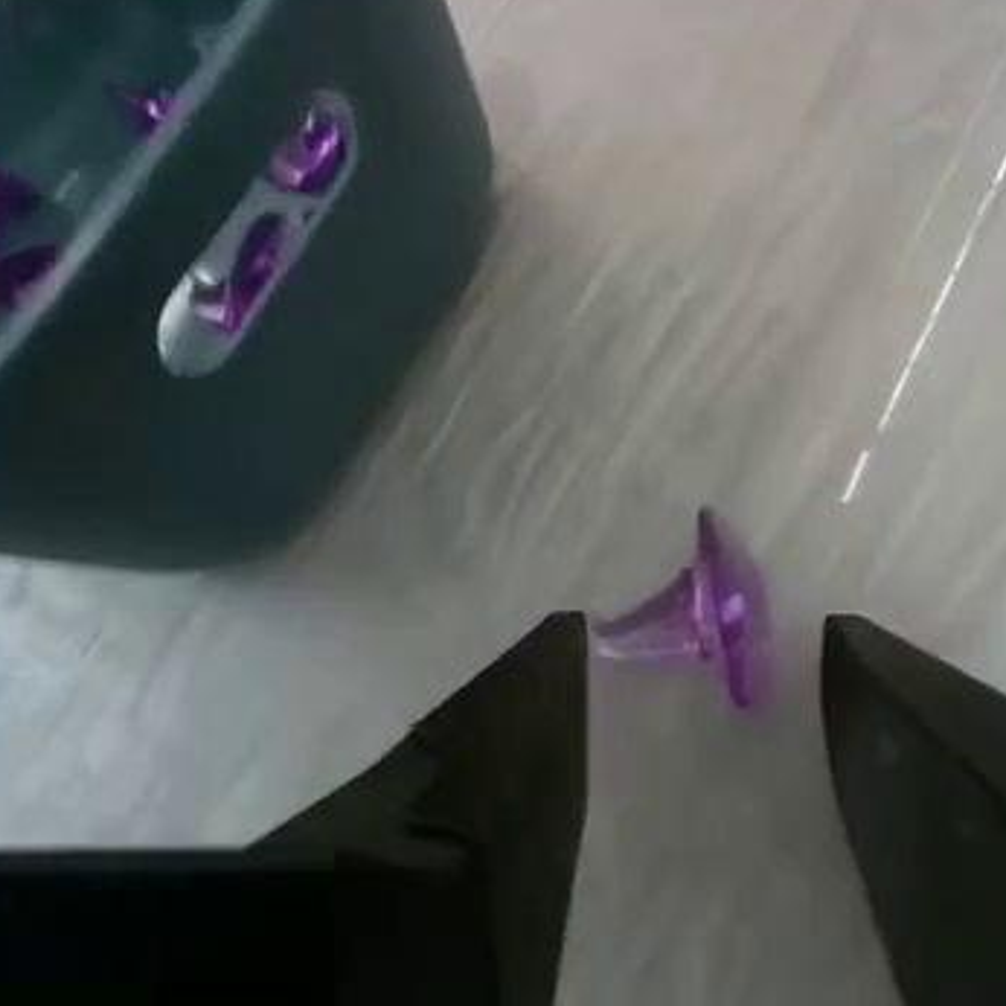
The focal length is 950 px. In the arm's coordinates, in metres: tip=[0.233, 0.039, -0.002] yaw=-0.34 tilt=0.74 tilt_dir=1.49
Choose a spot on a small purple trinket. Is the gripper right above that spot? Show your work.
Small purple trinket: at (699, 614)
Where the gripper would land: (715, 663)
Offset right in the picture ≈ -0.001 m
Offset up in the picture ≈ 0.007 m
Picture right, in the arm's axes = (cos(yaw), sin(yaw)) = (cos(-0.34), sin(-0.34)) = (0.943, -0.333)
Picture up, in the arm's axes = (-sin(yaw), cos(yaw)) = (0.333, 0.943)
Move = offset right × picture right + offset up × picture up = -0.001 × (0.943, -0.333) + 0.007 × (0.333, 0.943) = (0.001, 0.007) m
Target = tip + move = (0.233, 0.039) + (0.001, 0.007) = (0.234, 0.046) m
Length of the move = √(0.001² + 0.007²) = 0.007 m
Lined up (within 0.02 m)? 0.007 < 0.02, so yes
